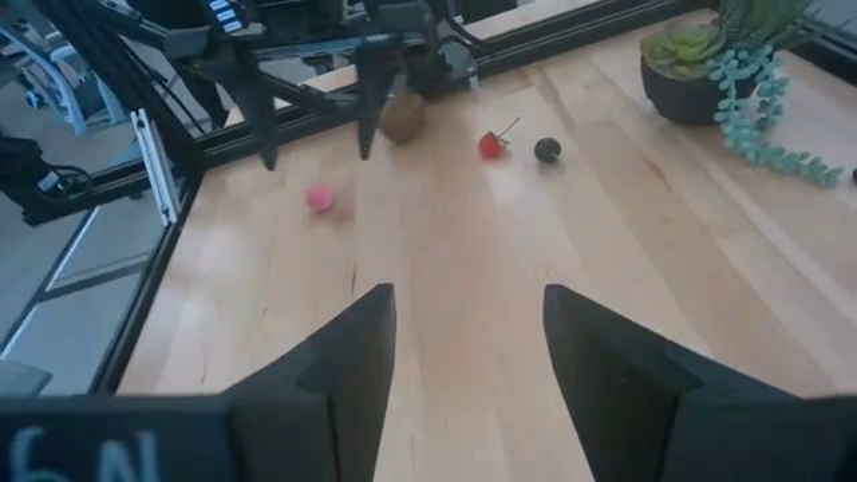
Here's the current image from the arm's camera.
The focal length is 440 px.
**Relative to the gripper, is the dark berry at (549, 147) on the right or the left in this photo?**
right

**left or right: gripper position relative to the small red strawberry at (492, 145) in the image?**
left

**Looking at this image, if the gripper moves 230 millimetres forward, will the fingertips stop short of the dark berry at (549, 147)?**
yes

